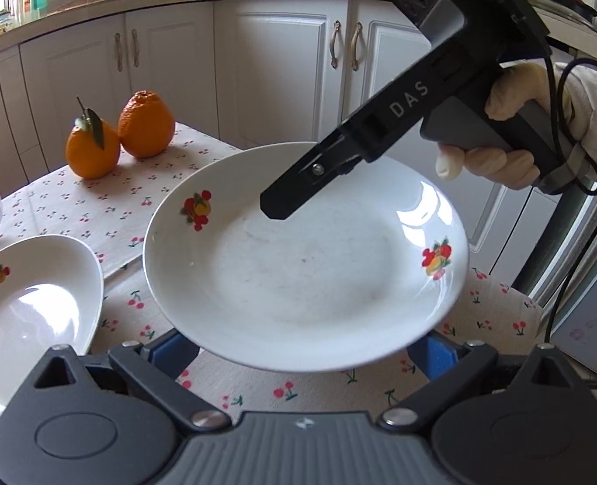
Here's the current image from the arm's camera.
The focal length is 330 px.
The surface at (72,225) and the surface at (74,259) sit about 9 centimeters from each other.
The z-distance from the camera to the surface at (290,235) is 19 centimeters.
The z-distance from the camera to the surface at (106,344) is 19 centimeters.
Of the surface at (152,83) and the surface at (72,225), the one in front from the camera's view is the surface at (72,225).
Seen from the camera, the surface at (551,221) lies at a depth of 62 centimeters.
